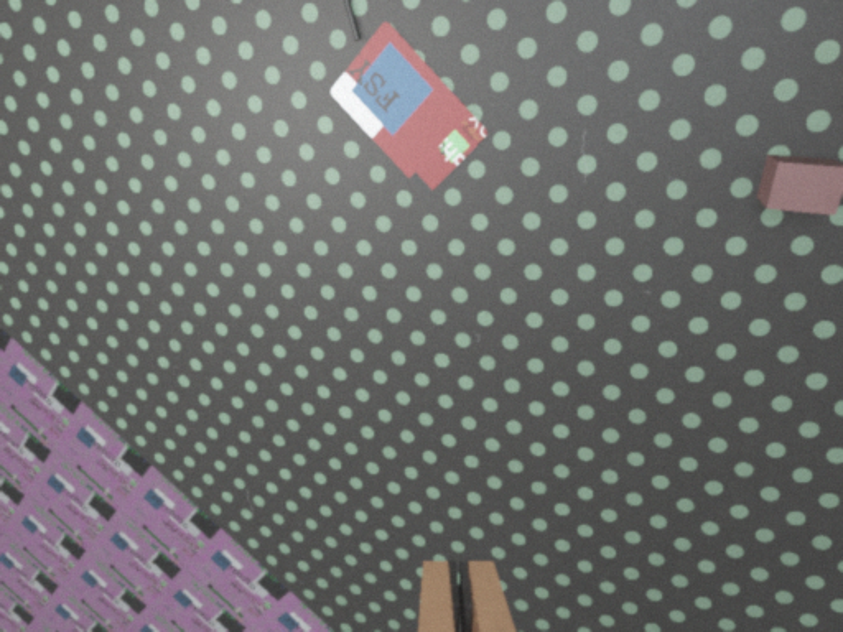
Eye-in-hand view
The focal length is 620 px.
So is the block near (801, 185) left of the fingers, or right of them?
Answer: Right
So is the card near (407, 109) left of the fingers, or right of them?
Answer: Left
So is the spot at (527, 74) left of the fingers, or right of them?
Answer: Right
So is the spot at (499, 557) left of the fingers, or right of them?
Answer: Right
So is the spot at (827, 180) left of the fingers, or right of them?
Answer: Right
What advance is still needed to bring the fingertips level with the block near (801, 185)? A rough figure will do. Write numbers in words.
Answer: One hundred seventy millimetres
